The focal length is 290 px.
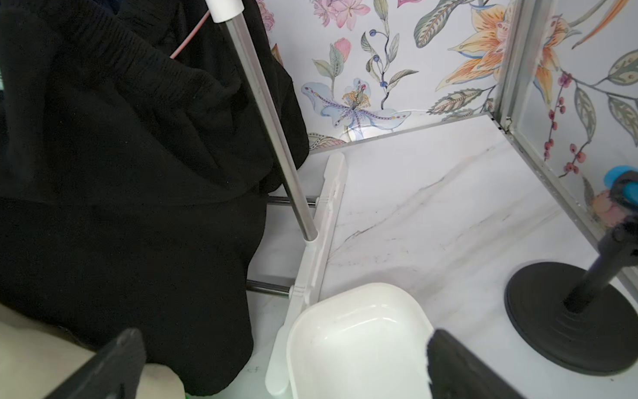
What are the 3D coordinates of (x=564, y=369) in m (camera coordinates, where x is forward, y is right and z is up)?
(0.353, 0.254, -0.166)

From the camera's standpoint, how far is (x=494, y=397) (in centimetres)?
7.5

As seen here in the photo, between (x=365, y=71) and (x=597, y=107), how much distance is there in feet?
1.13

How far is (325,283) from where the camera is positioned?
1.514 ft

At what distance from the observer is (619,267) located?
28.8 cm

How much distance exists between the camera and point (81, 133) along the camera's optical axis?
6.43 inches

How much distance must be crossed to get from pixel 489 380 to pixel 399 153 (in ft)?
1.80

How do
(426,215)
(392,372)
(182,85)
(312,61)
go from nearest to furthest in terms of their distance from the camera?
(182,85), (392,372), (426,215), (312,61)

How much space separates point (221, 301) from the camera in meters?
0.33

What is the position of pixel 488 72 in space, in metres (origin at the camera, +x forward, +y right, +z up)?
(0.597, 0.323, 0.232)

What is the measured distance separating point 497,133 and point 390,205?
0.809ft

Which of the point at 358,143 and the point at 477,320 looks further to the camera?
the point at 358,143

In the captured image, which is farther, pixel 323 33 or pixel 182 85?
pixel 323 33

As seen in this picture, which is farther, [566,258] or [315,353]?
[566,258]

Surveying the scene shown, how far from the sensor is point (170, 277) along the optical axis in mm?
265

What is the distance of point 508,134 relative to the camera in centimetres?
61.6

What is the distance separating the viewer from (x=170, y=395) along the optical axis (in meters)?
0.27

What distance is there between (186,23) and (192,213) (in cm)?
20.1

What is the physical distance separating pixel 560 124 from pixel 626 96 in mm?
116

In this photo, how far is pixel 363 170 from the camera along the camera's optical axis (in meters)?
0.59

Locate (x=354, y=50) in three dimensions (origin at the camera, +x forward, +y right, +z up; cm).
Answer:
(55.6, 6.5, 26.7)

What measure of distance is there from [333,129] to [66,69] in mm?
558

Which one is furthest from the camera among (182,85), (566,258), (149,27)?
(566,258)
